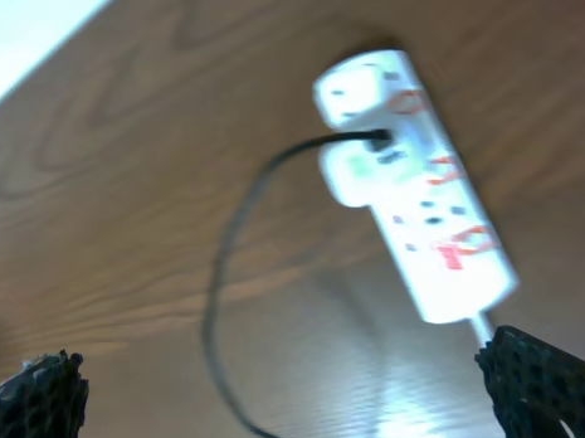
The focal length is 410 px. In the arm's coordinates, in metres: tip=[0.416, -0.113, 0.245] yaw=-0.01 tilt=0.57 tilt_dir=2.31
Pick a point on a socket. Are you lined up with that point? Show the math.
Socket: at (415, 189)
Going straight down, the gripper lands at: (395, 263)
Gap right in the picture ≈ 0.017 m
Gap up in the picture ≈ 0.056 m
Picture right, in the arm's axes = (cos(yaw), sin(yaw)) = (cos(-0.01), sin(-0.01)) = (1.000, -0.010)
Picture up, in the arm's axes = (-sin(yaw), cos(yaw)) = (0.010, 1.000)
Move = gap right × picture right + gap up × picture up = 0.017 × (1.000, -0.010) + 0.056 × (0.010, 1.000) = (0.018, 0.056) m
Goal = tip + move = (0.416, -0.113) + (0.018, 0.056) = (0.434, -0.057) m
Length of the move = √(0.018² + 0.056²) = 0.059 m
Lined up (within 0.02 m)? 0.059 ≥ 0.02, so no
